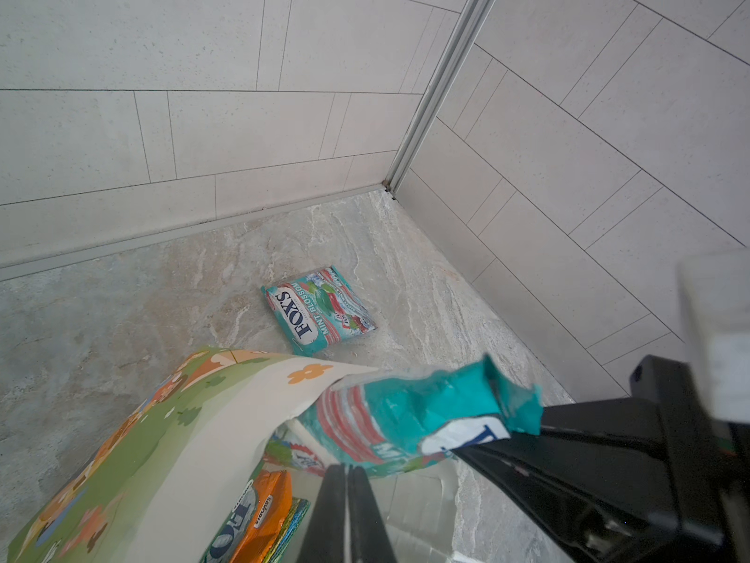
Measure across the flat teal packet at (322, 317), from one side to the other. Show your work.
Physical size ≈ 11.8 cm
Edge pixels: (305, 275), (333, 344)
Apparent size = √((333 − 305)² + (344 − 275)²) = 74 px
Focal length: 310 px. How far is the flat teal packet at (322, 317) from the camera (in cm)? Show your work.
Distance from the camera = focal length × physical size ÷ apparent size = 310 × 11.8 ÷ 74 = 49.4 cm
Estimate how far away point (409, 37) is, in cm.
54.7
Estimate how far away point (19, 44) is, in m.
0.295
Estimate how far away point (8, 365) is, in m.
0.351
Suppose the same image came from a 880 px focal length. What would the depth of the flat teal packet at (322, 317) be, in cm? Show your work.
Distance from the camera = focal length × physical size ÷ apparent size = 880 × 11.8 ÷ 74 = 140.3 cm
